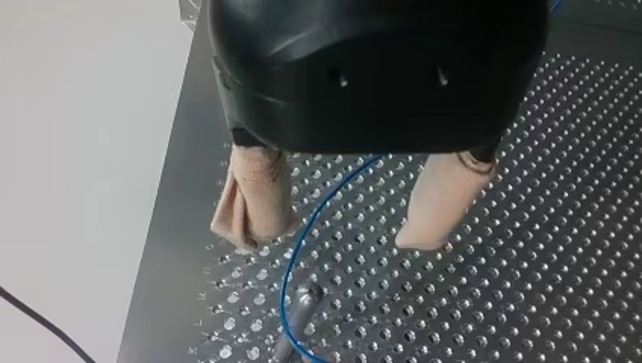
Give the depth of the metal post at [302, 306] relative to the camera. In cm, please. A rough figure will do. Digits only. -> 21
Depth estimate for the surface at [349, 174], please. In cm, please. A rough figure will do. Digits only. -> 43
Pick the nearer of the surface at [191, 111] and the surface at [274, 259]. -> surface at [274, 259]
